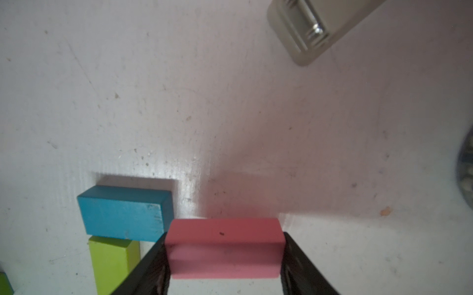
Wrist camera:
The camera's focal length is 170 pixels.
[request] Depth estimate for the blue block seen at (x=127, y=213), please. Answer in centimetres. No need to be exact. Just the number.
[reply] 11
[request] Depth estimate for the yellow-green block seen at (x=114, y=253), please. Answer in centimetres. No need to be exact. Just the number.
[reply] 12
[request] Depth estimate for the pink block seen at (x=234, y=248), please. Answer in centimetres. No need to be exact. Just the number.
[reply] 8
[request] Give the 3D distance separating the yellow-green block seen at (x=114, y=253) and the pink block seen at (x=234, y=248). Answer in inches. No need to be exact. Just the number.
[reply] 4
